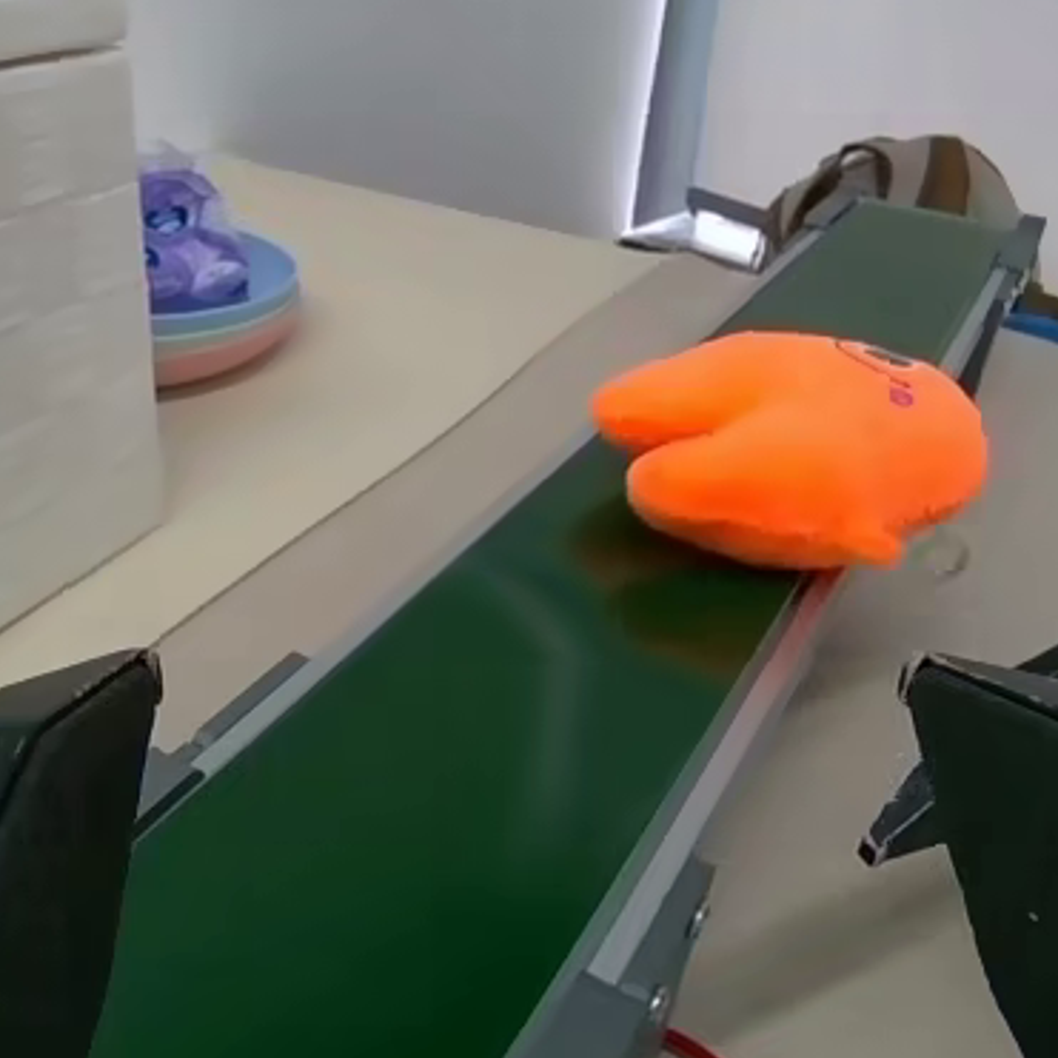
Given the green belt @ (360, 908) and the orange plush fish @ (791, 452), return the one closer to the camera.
The green belt

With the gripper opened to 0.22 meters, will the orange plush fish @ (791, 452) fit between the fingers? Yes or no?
Yes

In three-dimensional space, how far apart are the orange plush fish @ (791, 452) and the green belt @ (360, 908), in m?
0.165 meters

